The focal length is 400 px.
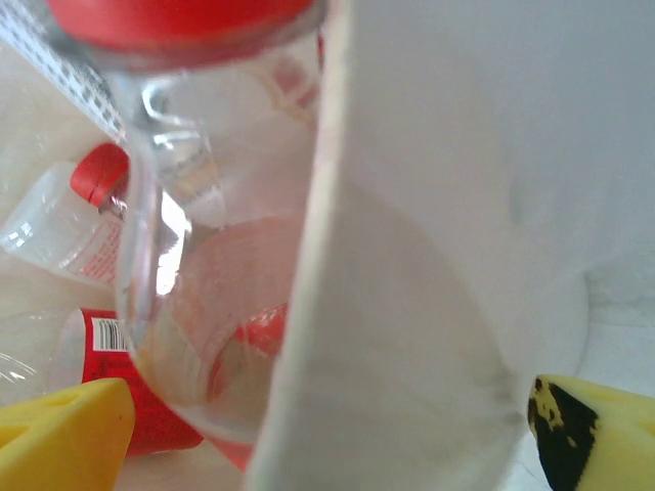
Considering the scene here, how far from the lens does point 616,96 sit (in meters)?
0.282

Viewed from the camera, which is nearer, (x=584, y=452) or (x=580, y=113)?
(x=584, y=452)

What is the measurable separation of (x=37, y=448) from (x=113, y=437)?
0.078 feet

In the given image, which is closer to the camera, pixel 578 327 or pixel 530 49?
pixel 578 327

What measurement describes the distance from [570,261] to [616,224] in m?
0.037

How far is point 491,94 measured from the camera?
0.314m

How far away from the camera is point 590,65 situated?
0.975ft

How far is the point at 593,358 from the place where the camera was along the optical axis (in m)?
0.263

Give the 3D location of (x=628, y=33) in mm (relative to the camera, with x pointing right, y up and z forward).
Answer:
(218, 153, 285)

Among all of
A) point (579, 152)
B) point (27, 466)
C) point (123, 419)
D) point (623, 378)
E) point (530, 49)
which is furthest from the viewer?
point (530, 49)

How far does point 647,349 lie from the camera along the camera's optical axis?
0.809 ft

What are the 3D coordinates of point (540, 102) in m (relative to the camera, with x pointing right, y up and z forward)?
(0.169, 0.112, 0.309)

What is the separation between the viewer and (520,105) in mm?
312

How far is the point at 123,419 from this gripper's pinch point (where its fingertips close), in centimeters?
4.7

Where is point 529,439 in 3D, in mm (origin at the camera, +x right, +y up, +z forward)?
(144, -134, 278)

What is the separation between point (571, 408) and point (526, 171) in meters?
0.262

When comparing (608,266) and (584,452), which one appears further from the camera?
(608,266)

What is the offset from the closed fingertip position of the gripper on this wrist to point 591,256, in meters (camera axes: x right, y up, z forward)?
(0.183, 0.029, 0.181)

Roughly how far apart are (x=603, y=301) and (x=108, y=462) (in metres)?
0.294

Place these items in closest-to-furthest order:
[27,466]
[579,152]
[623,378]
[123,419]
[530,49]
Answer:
1. [27,466]
2. [123,419]
3. [623,378]
4. [579,152]
5. [530,49]

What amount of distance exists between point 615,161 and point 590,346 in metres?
0.128

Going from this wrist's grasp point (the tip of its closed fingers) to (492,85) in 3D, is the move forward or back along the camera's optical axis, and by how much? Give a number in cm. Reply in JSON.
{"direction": "forward", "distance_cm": 22.4}

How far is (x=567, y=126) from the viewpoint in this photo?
29.8cm

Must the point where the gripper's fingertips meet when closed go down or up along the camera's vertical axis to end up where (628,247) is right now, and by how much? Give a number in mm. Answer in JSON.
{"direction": "up", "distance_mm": 35}

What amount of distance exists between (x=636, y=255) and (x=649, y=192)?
4.2cm

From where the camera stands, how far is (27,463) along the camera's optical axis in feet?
0.207

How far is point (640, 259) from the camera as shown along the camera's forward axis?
25.7 cm
